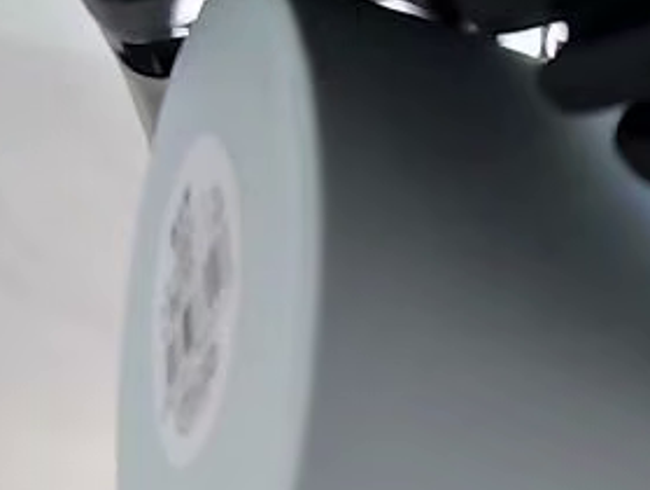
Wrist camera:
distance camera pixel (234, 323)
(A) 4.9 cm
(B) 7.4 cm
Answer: B
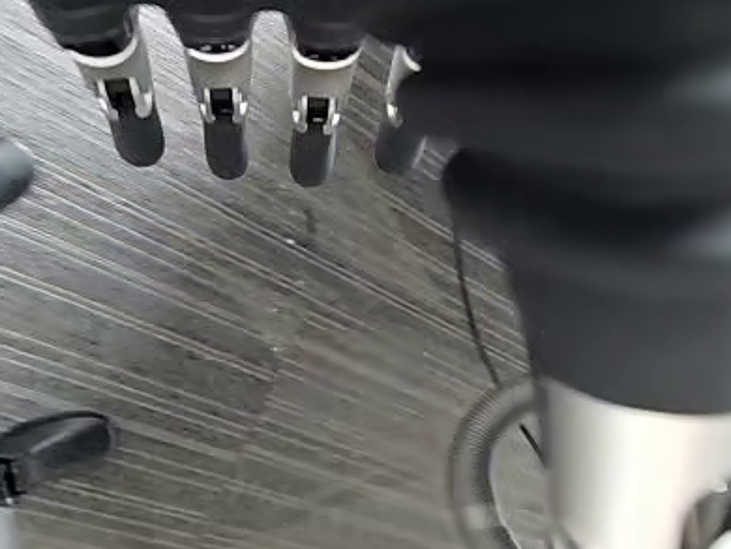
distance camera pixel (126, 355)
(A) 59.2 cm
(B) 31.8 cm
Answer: A
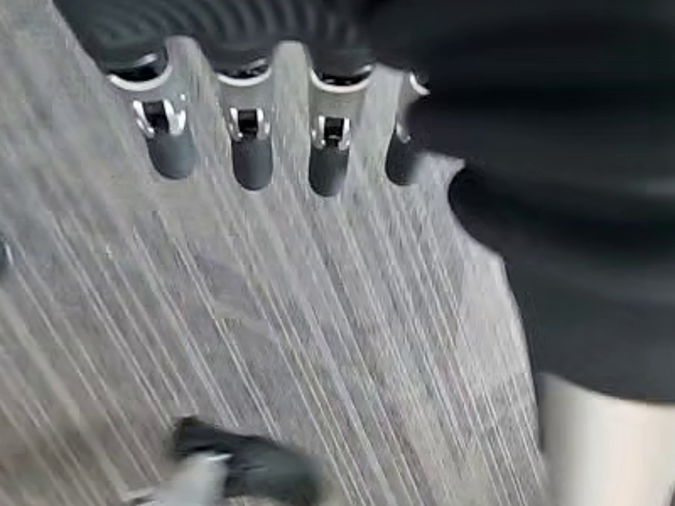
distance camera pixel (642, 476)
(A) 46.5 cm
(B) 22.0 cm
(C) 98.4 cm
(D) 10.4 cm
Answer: D
